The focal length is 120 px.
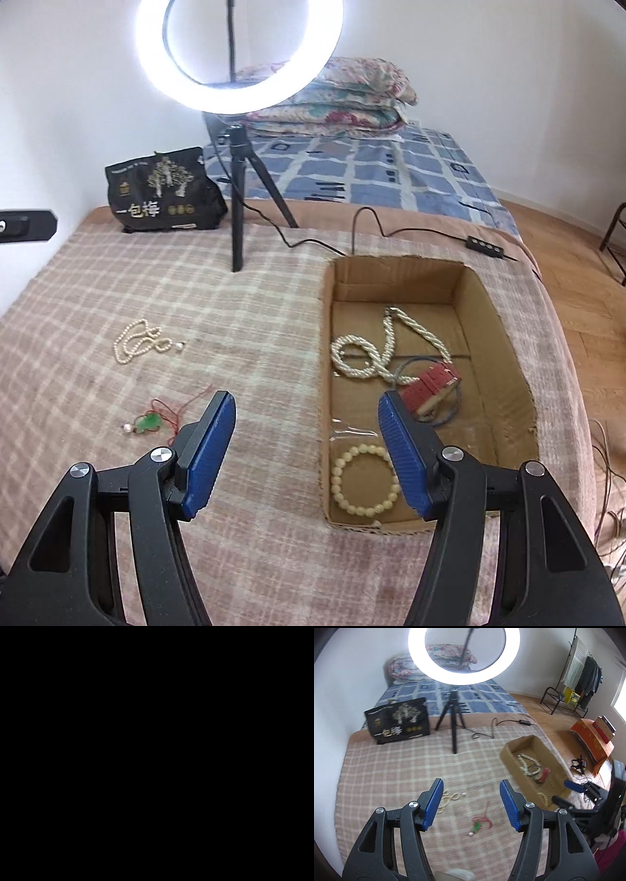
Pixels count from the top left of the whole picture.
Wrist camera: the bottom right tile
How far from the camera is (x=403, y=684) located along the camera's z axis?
0.778m

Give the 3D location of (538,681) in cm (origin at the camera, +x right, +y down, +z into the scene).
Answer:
(114.4, -116.4, 153.2)

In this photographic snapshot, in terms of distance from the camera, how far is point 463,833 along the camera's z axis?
241mm

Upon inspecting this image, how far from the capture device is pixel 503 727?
51.3cm

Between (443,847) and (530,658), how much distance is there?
207.3 cm

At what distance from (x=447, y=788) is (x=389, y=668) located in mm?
980

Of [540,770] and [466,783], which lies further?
[540,770]

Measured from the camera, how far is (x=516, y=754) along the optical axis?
1.362 ft

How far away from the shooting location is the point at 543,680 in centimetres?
151.3

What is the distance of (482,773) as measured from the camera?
14.05 inches

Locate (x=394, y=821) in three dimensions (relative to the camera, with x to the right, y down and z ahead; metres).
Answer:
(-0.053, 0.049, 0.060)

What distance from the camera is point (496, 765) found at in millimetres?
382

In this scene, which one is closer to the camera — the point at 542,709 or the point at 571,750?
the point at 571,750

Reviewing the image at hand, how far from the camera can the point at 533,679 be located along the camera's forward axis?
1.486 m

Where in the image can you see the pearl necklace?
(450, 797)

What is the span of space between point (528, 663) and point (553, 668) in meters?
0.571

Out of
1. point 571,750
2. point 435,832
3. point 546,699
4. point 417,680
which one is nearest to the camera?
point 435,832

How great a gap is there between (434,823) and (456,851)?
8.8cm
